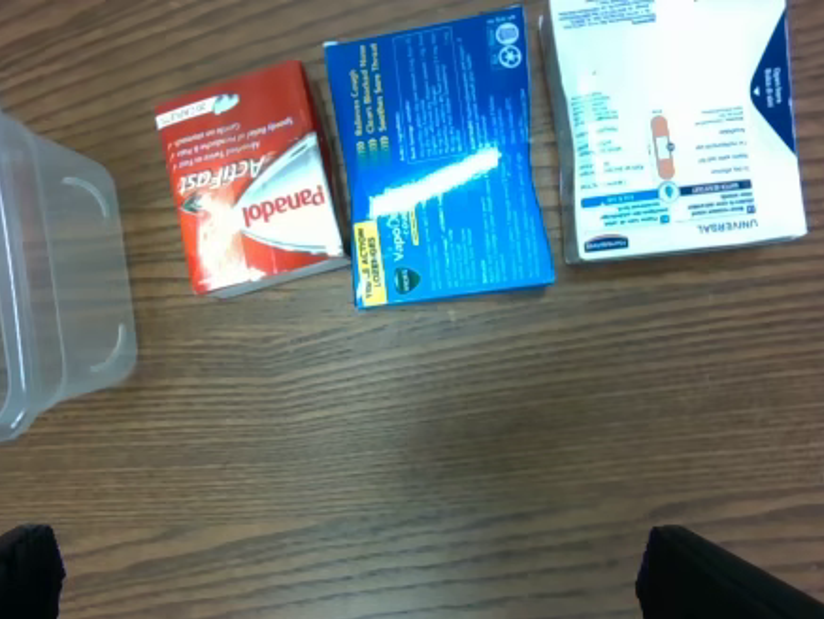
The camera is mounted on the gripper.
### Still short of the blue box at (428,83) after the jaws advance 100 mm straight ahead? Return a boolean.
true

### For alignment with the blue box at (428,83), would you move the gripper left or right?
right

